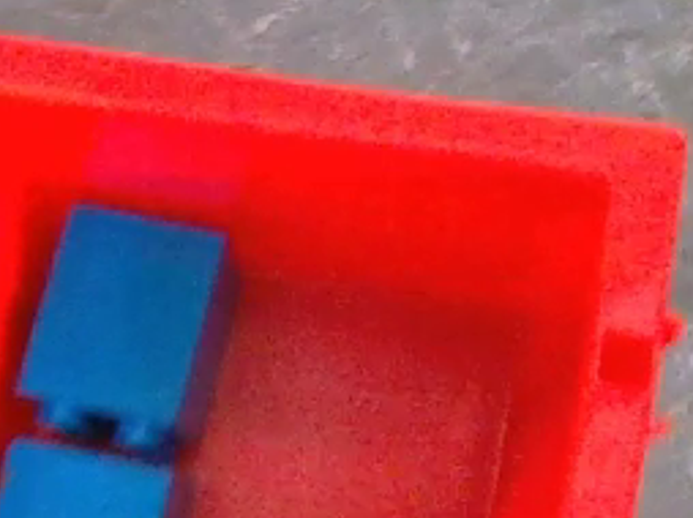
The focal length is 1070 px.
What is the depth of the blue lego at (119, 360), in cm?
20.6
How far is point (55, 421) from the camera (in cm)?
20.2
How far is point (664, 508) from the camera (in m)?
0.213
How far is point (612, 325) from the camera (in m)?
0.145
